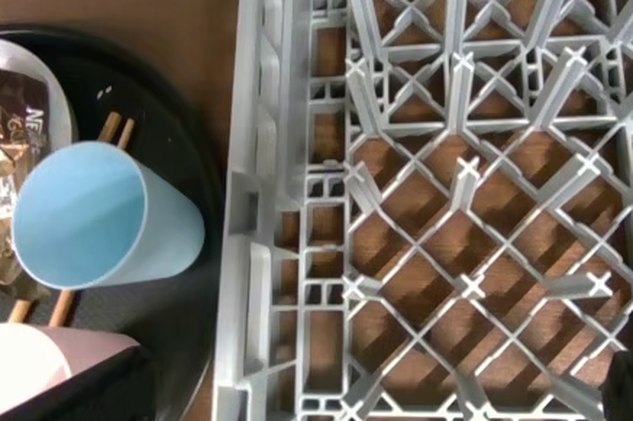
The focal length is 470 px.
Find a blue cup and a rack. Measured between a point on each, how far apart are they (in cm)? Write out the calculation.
Blue cup: at (94, 217), depth ~ 28.9 cm
Rack: at (527, 159), depth ~ 30.7 cm
Gap in the image plane ~ 27.5 cm
Depth gap = 30.7 - 28.9 = 1.8 cm
Total distance = sqrt(gap in the image plane**2 + depth gap**2) = sqrt(27.5**2 + 1.8**2) = 27.6 cm
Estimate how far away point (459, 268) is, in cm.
29.9
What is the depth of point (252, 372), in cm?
22.2
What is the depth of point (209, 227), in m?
0.322
